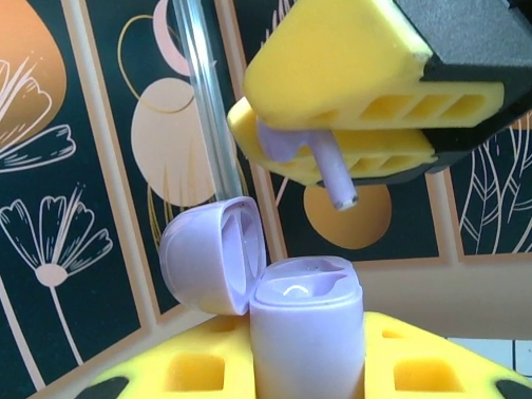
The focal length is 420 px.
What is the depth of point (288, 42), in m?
0.091
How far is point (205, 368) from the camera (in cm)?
7.0
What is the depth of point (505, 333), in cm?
70.3
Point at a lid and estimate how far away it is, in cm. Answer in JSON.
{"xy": [213, 249], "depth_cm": 7.0}
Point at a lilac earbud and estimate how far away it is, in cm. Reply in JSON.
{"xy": [281, 146], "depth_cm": 9.9}
